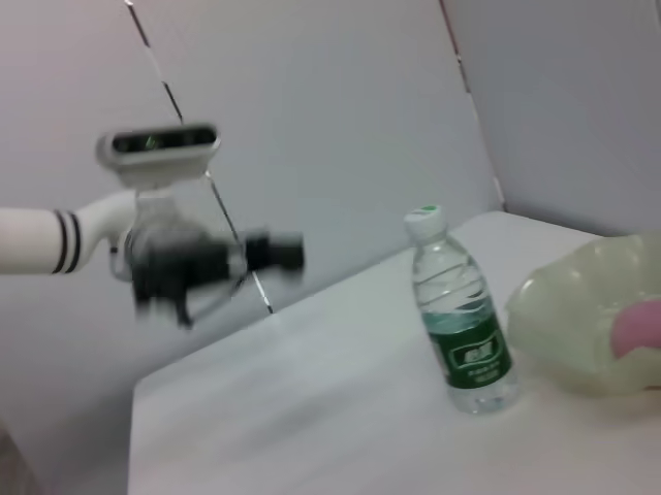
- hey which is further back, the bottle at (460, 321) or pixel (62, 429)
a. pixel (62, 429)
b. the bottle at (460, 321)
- a. pixel (62, 429)
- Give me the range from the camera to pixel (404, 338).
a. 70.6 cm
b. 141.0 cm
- a. 70.6 cm
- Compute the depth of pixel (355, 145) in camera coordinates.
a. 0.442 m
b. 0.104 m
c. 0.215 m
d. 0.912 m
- d. 0.912 m
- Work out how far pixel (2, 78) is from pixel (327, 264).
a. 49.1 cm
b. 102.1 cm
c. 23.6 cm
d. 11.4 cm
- a. 49.1 cm
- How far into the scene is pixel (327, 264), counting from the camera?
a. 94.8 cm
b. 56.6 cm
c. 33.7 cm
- a. 94.8 cm
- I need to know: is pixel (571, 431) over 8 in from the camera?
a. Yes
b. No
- a. Yes
